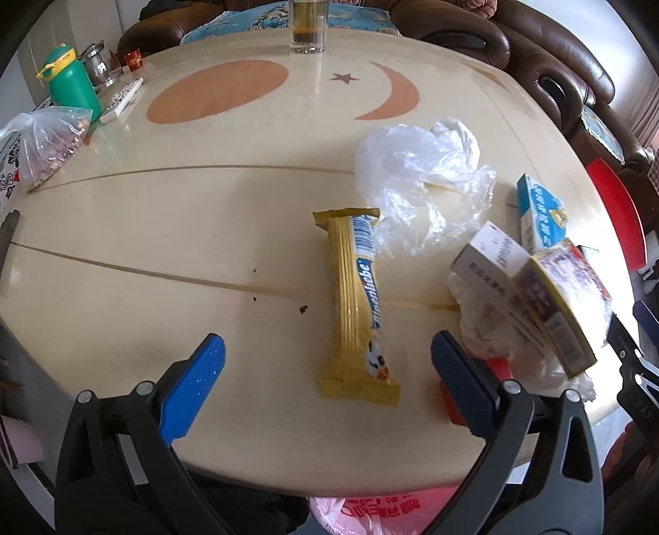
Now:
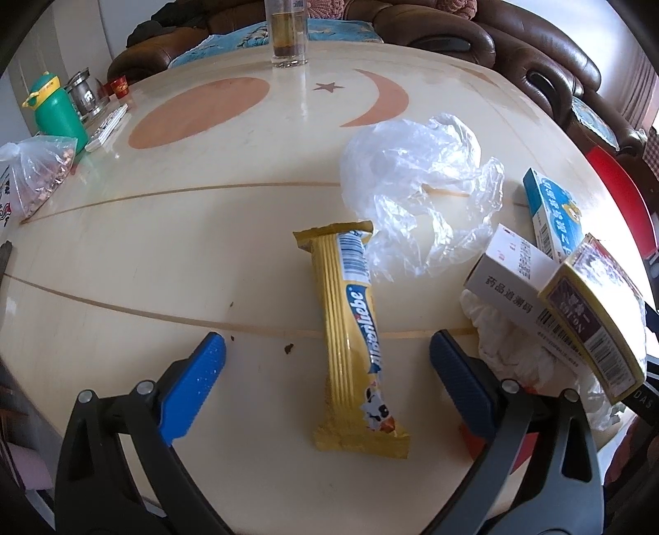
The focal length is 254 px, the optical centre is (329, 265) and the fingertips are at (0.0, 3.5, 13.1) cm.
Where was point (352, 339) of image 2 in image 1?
[360, 300]
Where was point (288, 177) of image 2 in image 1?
[307, 162]
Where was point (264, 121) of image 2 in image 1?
[283, 106]
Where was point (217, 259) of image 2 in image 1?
[241, 230]
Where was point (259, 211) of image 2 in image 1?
[280, 190]
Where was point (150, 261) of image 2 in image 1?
[174, 230]
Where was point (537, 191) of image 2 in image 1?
[527, 195]
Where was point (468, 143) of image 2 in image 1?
[468, 147]
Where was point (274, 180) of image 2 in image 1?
[294, 164]
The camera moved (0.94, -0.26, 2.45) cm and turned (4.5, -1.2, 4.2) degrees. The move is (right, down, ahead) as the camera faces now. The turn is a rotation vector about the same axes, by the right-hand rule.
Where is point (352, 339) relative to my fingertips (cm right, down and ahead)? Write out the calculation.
In image 1: (360, 300)
Lens distortion: small
With the camera's turn undone = (360, 300) rotated by (-4.5, 1.2, -4.2) degrees = (369, 318)
Shift in y = 318 - 339 = -21 px
Pixels from centre = 318 - 265 = 53 px
Depth = (focal length × move down - pixels from centre × move ahead) / shift = (254 × (-0.26) - 53 × 2.45) / (-21) = (-66.04 - 129.85) / (-21) = -195.89 / (-21) = 9.3 cm
Right of the camera = (x - centre x) × depth / focal length = (352 - 329) × 9.3 / 254 = 0.8 cm
Down from the camera = (y - centre y) × depth / focal length = (339 - 265) × 9.3 / 254 = 2.7 cm
From the fingertips = (right, down, depth) - fingertips = (0.8, 2.7, 9.3) - (0.0, 3.5, 13.1) = (0.8, -0.8, -3.8) cm
Between the fingers? maybe
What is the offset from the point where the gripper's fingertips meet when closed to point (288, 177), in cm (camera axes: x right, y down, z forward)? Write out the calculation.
In image 1: (307, 162)
Lens distortion: small
With the camera's turn undone = (307, 162) rotated by (-4.5, 1.2, -4.2) degrees = (306, 186)
Shift in x = 306 - 288 = 18 px
Pixels from centre = 306 - 329 = -23 px
Depth = (focal length × move right - pixels from centre × move ahead) / shift = (254 × 0.94 - (-23) × 2.45) / 18 = (238.76 - (-56.35)) / 18 = 295.11 / 18 = 16.4 cm
Right of the camera ≈ -2.8 cm
Down from the camera ≈ -6.0 cm
From the fingertips = (right, down, depth) - fingertips = (-2.8, -6.0, 16.4) - (0.0, 3.5, 13.1) = (-2.8, -9.5, 3.3) cm
Between the fingers? no
